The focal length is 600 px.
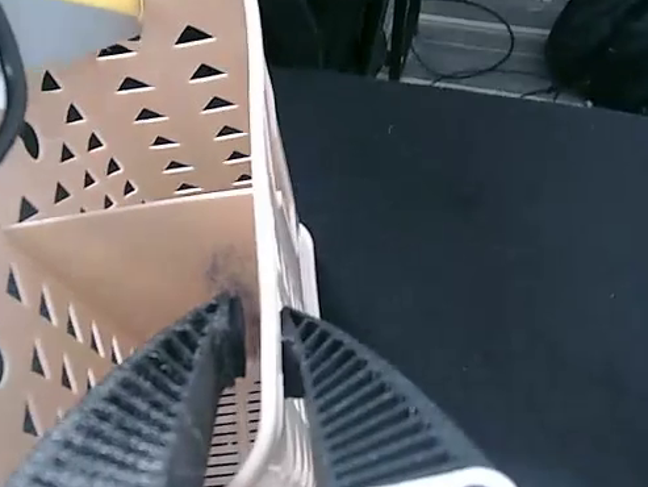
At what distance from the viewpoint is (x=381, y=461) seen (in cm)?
8.8

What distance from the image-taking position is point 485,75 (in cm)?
92.7

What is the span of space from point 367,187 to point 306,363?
0.220 meters

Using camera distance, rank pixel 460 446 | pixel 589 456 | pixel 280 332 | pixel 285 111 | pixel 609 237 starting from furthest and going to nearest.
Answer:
1. pixel 285 111
2. pixel 609 237
3. pixel 589 456
4. pixel 280 332
5. pixel 460 446

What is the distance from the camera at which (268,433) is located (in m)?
0.109

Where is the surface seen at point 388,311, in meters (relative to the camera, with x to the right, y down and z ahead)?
(0.030, 0.032, 0.282)

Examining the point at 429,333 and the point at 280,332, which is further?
the point at 429,333

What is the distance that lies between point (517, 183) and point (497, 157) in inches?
0.75

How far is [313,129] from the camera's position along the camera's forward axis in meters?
0.342

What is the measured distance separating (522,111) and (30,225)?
0.868ft

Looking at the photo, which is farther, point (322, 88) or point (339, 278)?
point (322, 88)

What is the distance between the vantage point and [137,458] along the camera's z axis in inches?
3.46

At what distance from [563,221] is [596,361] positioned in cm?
7.1

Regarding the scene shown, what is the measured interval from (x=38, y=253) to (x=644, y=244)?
0.264 meters

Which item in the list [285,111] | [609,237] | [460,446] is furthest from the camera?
[285,111]

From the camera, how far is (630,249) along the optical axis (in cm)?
29.1

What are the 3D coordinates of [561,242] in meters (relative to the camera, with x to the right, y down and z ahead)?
(0.114, 0.000, 0.295)

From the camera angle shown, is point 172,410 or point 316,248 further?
point 316,248

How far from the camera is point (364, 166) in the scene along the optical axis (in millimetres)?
326

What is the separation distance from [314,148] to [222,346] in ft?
0.752

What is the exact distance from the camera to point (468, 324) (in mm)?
276

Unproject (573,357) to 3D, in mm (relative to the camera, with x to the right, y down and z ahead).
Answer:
(107, 49, 266)

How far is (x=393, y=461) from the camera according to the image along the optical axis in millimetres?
88
